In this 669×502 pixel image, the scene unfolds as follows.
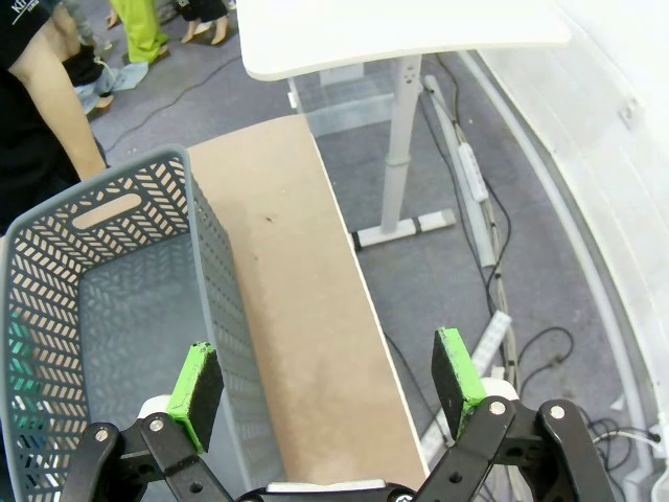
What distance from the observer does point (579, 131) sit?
3.735 feet

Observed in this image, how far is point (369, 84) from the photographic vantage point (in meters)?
1.647

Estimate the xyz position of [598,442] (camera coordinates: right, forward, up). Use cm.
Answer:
(92.1, 98.8, -63.2)

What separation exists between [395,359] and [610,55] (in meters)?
1.216

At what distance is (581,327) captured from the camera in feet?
3.824

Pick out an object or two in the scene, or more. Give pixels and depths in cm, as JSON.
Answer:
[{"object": "matching grey basket", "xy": [63, 283], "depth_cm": 35.6}]

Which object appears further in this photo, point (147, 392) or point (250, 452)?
point (147, 392)

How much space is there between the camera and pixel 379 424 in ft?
1.022

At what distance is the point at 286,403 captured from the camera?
0.326 m

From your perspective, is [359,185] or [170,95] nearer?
[359,185]

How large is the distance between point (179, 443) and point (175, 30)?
2.648 m

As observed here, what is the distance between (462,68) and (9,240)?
6.467ft

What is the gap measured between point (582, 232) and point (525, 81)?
2.235ft

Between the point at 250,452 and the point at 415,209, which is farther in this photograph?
the point at 415,209

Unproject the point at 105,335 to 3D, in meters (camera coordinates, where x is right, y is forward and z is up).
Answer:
(-0.249, 0.359, -0.080)

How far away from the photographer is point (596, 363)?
1.108 m

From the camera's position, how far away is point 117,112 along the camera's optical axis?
1.759m

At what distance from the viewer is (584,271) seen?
124.2cm
